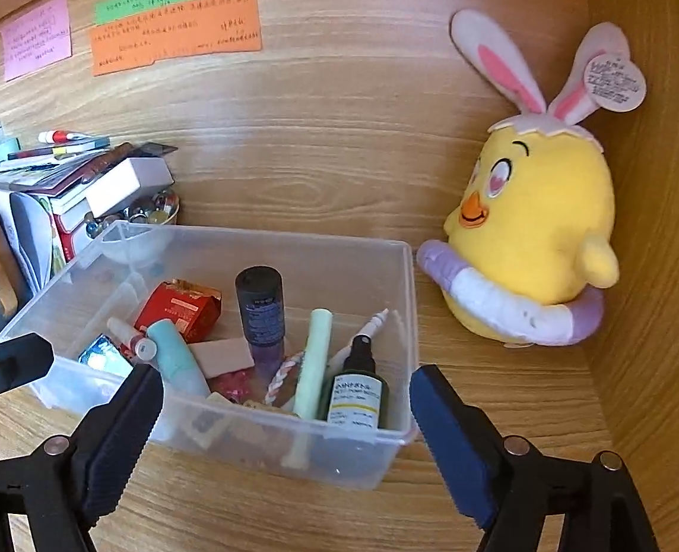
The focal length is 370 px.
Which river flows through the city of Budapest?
The Danube
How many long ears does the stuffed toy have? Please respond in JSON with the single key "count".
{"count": 2}
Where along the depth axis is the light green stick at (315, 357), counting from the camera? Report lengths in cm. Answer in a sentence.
The distance from the camera to the light green stick at (315, 357) comes out to 23.1 cm.
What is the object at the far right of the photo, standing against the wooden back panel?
A yellow plush toy
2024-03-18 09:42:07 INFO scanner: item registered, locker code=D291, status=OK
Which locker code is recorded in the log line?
The recorded locker code is D291.
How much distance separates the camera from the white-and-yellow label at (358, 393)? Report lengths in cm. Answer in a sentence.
The depth of the white-and-yellow label at (358, 393) is 19.9 cm.
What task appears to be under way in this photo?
Picking up or sorting small items with a gripper
